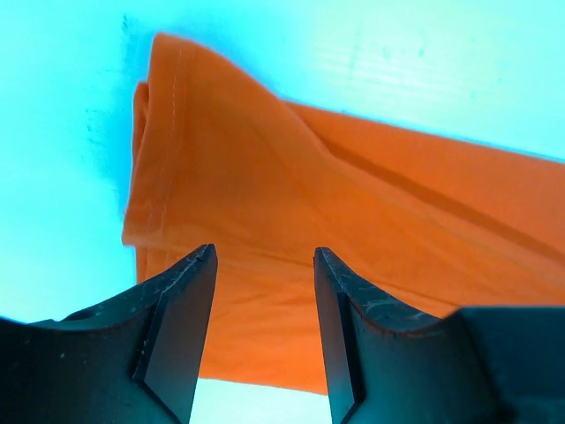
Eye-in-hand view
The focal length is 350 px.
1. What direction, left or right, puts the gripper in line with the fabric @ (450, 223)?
Right
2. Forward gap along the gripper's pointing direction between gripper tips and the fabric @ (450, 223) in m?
0.044 m
